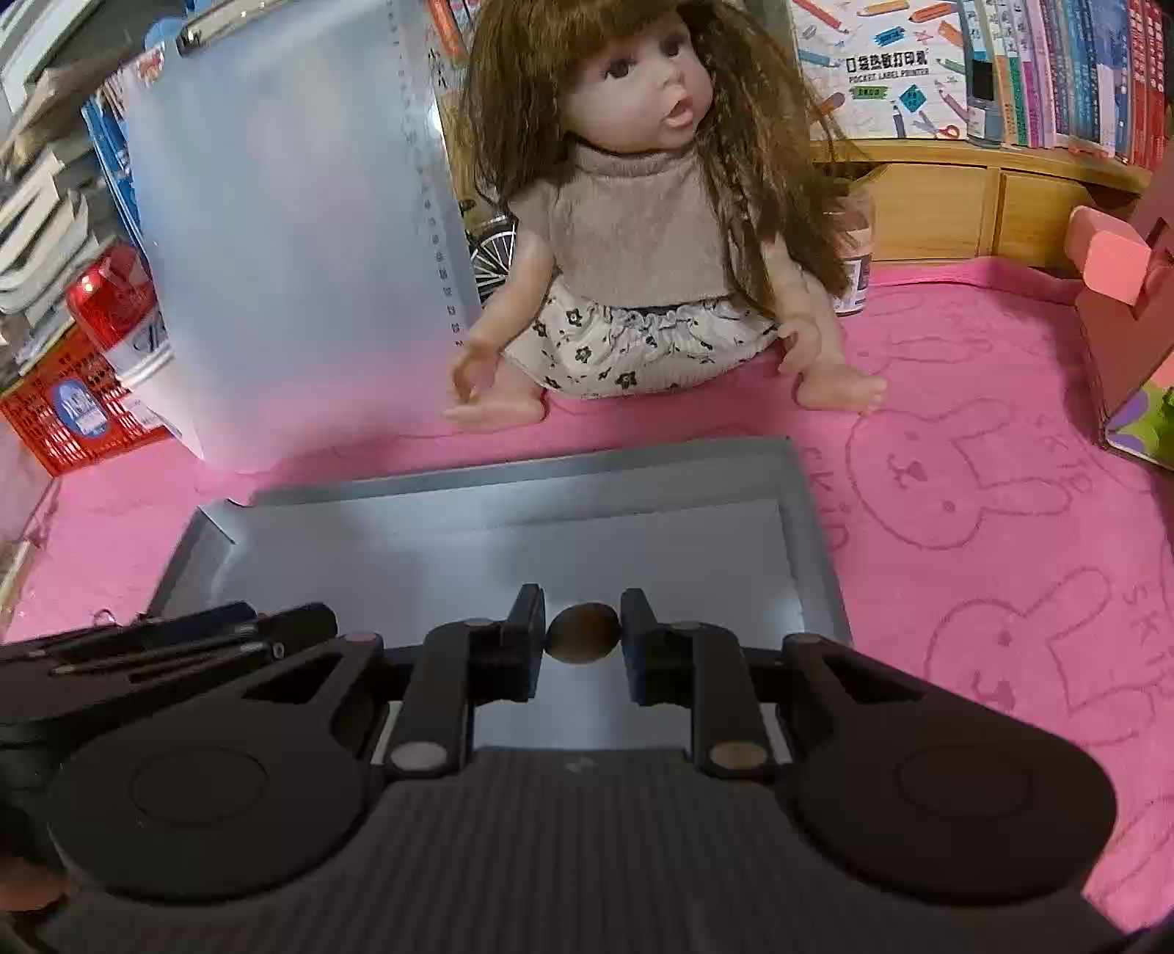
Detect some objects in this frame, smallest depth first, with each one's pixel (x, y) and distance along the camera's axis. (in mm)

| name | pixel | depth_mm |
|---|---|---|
| gray tray | [726, 533] | 206 |
| doll | [655, 169] | 216 |
| book | [883, 68] | 220 |
| small jar | [853, 220] | 240 |
| wooden drawer | [924, 211] | 272 |
| white plastic cup | [155, 384] | 297 |

